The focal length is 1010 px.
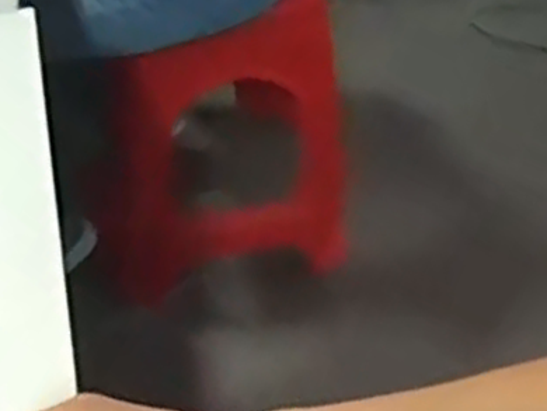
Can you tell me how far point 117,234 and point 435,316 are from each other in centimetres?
50.0

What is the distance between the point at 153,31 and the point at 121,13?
42 millimetres

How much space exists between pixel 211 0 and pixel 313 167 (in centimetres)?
41.3

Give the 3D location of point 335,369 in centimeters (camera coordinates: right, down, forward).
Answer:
(9.4, 24.8, 154.0)

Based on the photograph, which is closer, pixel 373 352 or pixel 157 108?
pixel 157 108

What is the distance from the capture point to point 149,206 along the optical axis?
1493mm

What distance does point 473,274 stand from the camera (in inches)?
61.69

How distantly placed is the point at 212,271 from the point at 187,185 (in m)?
0.144

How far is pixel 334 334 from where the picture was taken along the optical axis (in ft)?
5.093

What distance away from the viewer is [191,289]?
155.1 cm

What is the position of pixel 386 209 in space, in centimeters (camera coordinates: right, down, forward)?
(17.2, 0.6, 156.2)

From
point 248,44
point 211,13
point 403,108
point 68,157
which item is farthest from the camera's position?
point 403,108

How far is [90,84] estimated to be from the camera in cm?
139.6

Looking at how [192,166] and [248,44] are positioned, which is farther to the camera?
[192,166]

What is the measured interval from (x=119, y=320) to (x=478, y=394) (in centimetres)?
122.9

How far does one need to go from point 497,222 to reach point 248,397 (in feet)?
1.526

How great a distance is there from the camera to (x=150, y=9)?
110.0cm

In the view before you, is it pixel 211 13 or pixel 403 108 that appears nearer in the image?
pixel 211 13

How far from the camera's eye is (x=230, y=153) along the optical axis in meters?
1.461

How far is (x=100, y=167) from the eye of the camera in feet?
4.790

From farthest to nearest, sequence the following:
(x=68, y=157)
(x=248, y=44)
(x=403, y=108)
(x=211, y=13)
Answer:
(x=403, y=108)
(x=68, y=157)
(x=248, y=44)
(x=211, y=13)

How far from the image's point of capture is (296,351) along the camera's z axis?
1.537 meters

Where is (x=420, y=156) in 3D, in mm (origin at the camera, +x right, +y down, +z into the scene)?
(226, -76, 1581)
